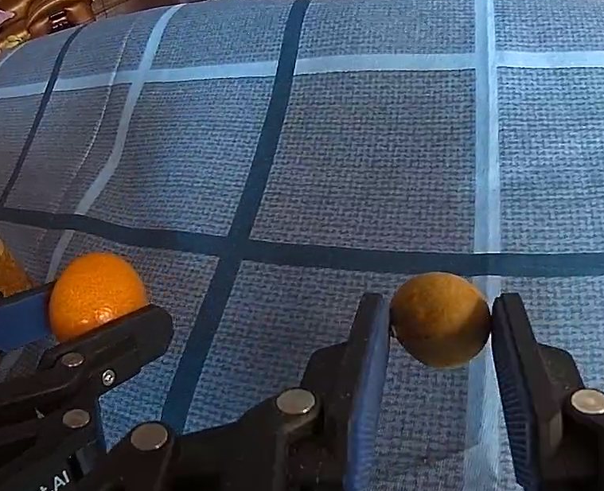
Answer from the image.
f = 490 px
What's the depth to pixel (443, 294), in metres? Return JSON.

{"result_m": 0.118}

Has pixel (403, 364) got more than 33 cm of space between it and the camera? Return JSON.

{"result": false}

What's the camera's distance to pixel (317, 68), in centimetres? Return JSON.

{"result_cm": 24.2}

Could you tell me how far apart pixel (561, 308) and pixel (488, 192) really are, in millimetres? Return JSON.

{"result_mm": 59}

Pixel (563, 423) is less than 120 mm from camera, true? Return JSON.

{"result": true}

